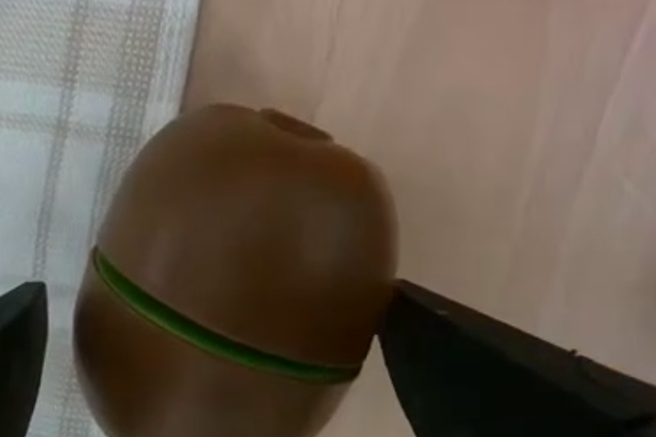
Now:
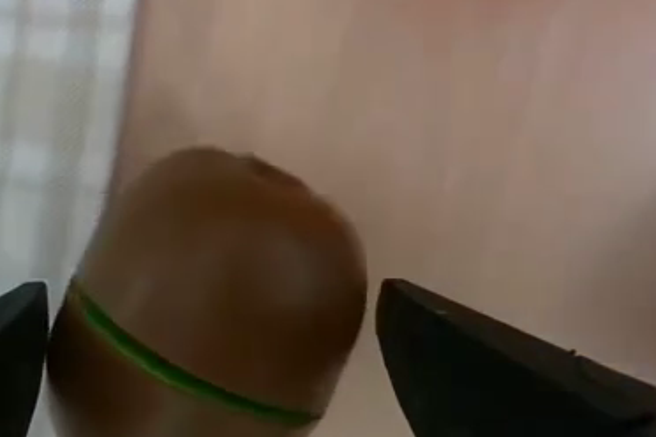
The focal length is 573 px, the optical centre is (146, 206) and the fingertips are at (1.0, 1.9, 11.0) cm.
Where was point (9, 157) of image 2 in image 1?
[70, 104]
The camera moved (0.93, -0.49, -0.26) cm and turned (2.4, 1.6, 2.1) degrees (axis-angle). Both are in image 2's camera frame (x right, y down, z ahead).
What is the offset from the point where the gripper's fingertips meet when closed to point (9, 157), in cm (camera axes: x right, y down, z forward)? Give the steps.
In image 1: (70, 104)
Lens distortion: small
With the camera's turn undone = (70, 104) rotated by (-2.4, -1.6, -2.1) degrees = (51, 131)
Shift in x = 51 - 9 = 42 px
Pixels from centre = 51 - 146 = -95 px
Depth = (focal length * move right - pixels from centre * move ahead) / shift = (573 * 0.93 - (-95) * (-0.26)) / 42 = (532.89 - 24.7) / 42 = 508.19 / 42 = 12.1 cm
Right of the camera = (x - centre x) * depth / focal length = (9 - 146) * 12.1 / 573 = -2.9 cm
Down from the camera = (y - centre y) * depth / focal length = (157 - 206) * 12.1 / 573 = -1.0 cm
Offset = (right, down, depth) - fingertips = (-2.9, -1.0, 12.1) - (1.0, 1.9, 11.0) = (-3.9, -2.9, 1.1) cm
Between the fingers? no
